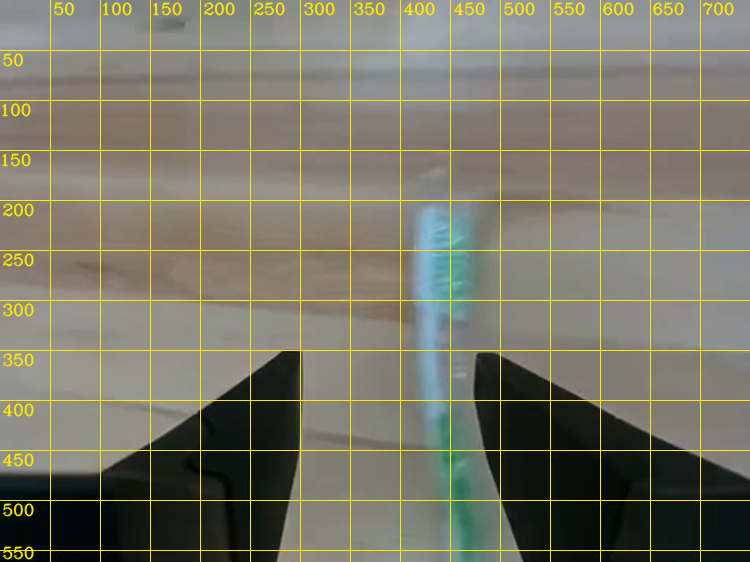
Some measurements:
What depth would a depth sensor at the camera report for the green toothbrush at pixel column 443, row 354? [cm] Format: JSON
{"answer_cm": 17.0}
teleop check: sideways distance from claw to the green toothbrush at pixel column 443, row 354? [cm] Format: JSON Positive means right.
{"right_cm": 2.3}
